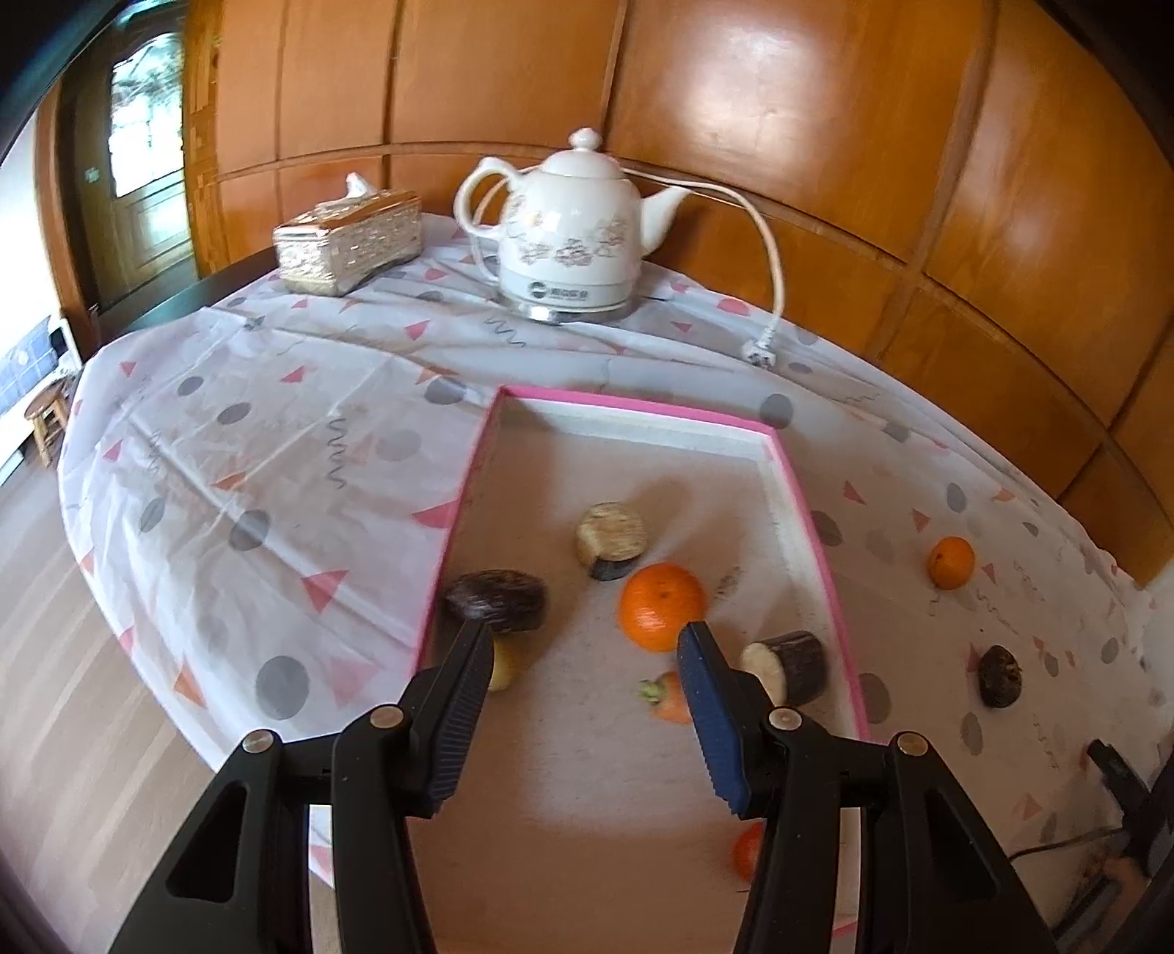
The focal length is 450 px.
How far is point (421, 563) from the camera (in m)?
0.217
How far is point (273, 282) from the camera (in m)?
0.458
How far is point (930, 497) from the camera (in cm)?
33.3
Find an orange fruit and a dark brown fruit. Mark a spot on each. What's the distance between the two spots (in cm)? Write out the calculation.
Orange fruit: pixel (662, 597), depth ~ 18.1 cm
Dark brown fruit: pixel (507, 601), depth ~ 17.2 cm
Gap in the image plane ~ 6.2 cm
Depth gap = 18.1 - 17.2 = 0.9 cm
Total distance = sqrt(gap in the image plane**2 + depth gap**2) = sqrt(6.2**2 + 0.9**2) = 6.3 cm
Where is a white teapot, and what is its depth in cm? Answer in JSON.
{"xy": [577, 230], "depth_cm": 34.9}
